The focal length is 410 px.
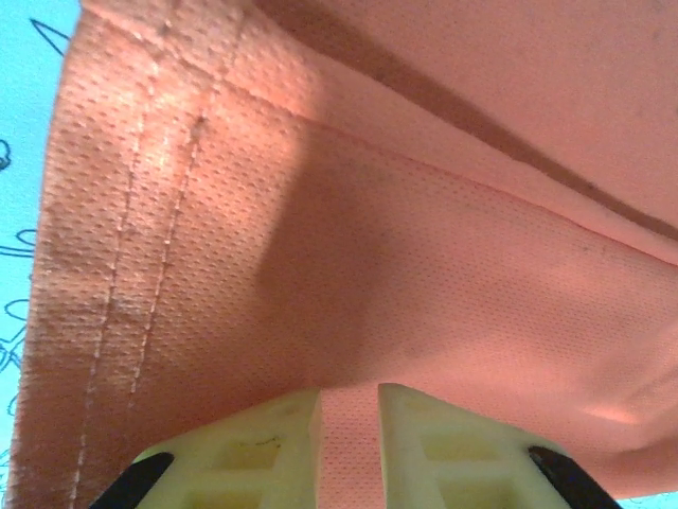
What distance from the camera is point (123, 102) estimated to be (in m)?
0.062

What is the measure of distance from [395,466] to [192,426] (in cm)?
4.7

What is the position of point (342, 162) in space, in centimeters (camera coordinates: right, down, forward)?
(0.0, -1.8, 7.9)

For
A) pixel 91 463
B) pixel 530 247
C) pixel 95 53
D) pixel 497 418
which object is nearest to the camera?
pixel 95 53

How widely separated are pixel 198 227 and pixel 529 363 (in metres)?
0.093

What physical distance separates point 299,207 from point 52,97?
1.69 inches

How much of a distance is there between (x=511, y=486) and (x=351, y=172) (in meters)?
0.058

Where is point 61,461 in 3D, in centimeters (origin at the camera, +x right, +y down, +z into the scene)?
(-5.3, 3.9, 7.7)

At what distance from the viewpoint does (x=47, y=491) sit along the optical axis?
79 mm

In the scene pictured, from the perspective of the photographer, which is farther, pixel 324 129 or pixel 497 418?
pixel 497 418

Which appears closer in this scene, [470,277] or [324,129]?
[324,129]

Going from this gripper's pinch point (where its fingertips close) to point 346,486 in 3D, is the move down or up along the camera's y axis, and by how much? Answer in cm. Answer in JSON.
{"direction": "down", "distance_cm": 2.4}

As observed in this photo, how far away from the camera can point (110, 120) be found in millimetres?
62

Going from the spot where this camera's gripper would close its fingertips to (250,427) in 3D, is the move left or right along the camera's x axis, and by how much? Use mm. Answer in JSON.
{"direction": "left", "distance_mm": 18}

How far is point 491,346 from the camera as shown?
0.347 ft

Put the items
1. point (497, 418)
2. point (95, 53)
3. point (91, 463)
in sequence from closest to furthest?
point (95, 53) < point (91, 463) < point (497, 418)

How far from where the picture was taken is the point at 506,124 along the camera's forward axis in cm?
9.2

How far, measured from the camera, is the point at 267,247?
0.080 meters

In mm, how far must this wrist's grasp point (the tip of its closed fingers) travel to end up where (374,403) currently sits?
9

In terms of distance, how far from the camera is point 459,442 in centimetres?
7.1

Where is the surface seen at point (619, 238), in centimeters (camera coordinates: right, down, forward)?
(7.6, -0.5, 11.3)

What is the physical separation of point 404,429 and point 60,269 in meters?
0.062

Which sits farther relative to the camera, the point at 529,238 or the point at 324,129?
the point at 529,238

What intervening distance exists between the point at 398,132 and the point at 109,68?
5.0cm

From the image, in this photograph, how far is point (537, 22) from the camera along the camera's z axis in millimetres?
86

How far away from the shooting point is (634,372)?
0.431 ft

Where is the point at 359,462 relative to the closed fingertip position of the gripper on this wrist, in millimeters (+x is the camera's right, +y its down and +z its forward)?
(2, 18, 9)
